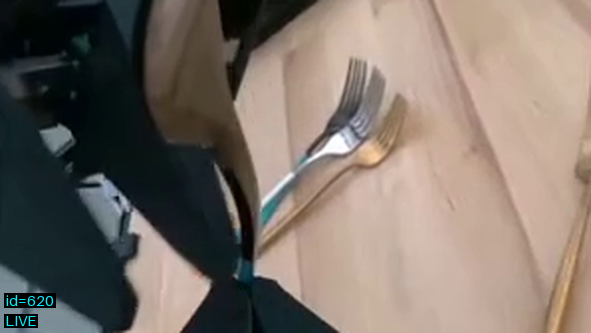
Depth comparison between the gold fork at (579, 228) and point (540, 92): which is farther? The more distant is point (540, 92).
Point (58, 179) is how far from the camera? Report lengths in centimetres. About 11.7 cm from the camera.
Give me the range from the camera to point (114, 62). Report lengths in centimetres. It's about 15.9 cm away.
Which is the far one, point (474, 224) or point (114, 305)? Point (474, 224), I'd say.
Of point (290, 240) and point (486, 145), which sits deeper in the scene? That would be point (290, 240).
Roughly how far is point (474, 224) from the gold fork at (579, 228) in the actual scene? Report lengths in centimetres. Around 5.4 cm.
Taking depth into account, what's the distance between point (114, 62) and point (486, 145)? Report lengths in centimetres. ~27.3 cm
